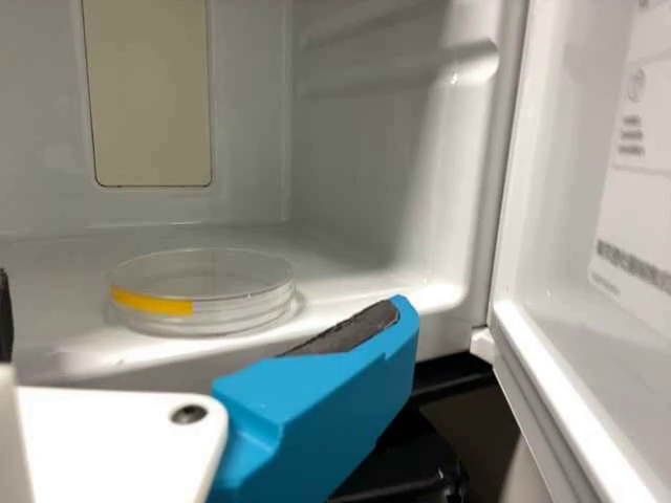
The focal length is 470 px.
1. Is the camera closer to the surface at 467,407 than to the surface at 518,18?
No
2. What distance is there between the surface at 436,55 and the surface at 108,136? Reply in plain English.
Estimated: 25.6 centimeters.
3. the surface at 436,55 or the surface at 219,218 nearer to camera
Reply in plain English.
The surface at 436,55, it seems.
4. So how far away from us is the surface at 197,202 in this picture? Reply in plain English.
That's 40.7 centimeters.
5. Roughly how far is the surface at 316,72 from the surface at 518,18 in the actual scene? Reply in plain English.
Straight line: 18.7 centimeters.
